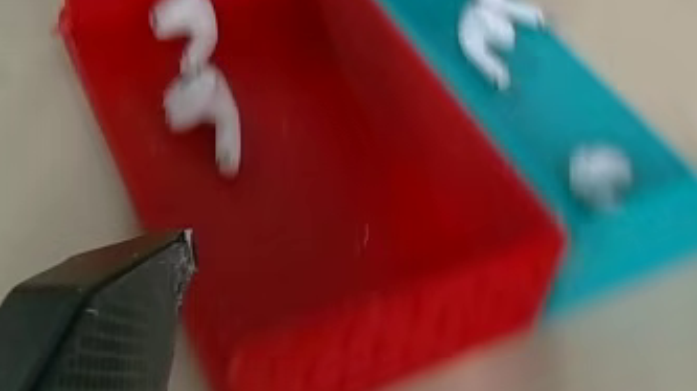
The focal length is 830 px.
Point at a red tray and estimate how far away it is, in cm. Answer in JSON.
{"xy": [373, 147], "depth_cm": 24.4}
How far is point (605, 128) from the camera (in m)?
0.27
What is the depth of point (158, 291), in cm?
9.0
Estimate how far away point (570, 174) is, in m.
0.25
